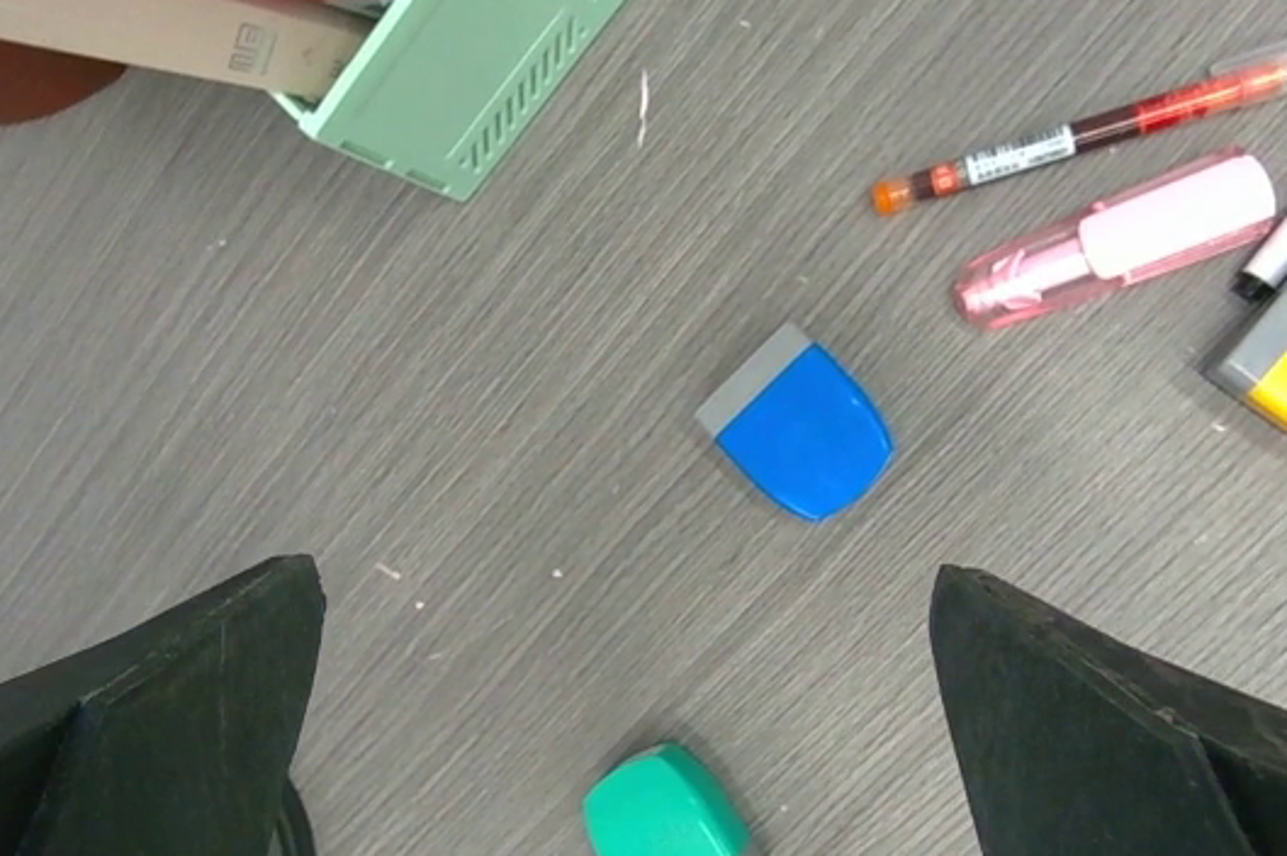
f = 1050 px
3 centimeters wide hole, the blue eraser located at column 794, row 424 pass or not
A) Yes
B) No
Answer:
B
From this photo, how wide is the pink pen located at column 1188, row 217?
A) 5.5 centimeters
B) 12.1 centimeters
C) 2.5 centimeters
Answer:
C
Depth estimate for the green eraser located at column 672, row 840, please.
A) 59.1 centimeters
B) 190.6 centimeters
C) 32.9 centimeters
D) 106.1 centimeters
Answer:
C
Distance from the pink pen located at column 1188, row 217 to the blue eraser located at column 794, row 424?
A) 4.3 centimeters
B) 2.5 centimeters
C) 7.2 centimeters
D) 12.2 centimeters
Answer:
D
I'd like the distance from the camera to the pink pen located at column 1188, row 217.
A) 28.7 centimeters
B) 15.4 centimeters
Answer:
A
